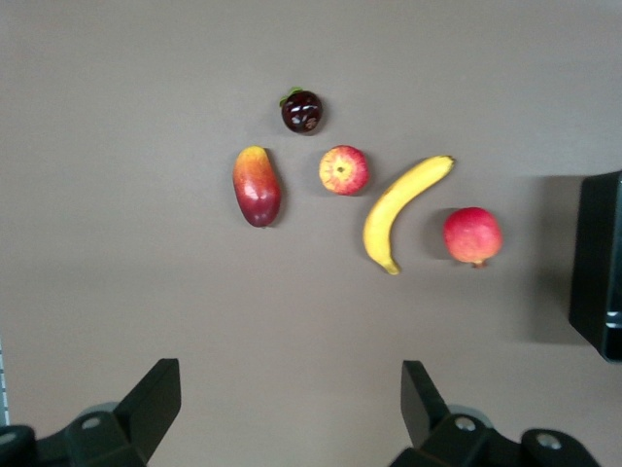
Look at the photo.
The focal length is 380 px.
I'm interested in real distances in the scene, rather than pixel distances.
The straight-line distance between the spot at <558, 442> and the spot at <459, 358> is 0.55 meters.
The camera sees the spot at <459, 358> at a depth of 0.60 meters.
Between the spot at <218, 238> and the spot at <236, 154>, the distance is 0.14 meters.
